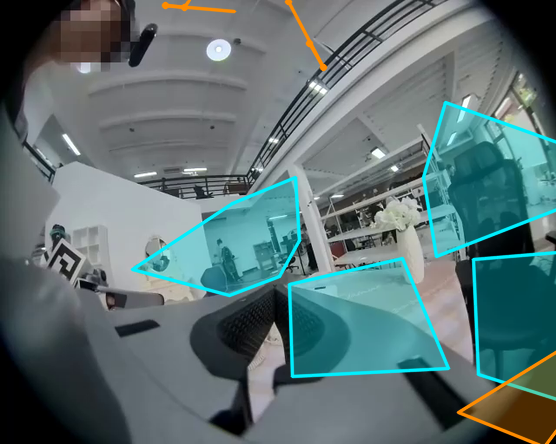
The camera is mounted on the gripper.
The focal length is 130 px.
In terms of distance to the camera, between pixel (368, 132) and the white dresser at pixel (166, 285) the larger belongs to pixel (368, 132).
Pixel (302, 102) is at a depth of 2.11 m.
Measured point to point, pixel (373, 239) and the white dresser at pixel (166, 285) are 4.78 m apart.
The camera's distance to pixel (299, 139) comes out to 2.14 m.
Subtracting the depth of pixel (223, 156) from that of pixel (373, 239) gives -3.20 m.
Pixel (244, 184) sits 4.76 m from the camera.
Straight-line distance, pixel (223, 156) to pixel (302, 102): 5.70 m.
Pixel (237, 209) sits 4.36 m from the camera.
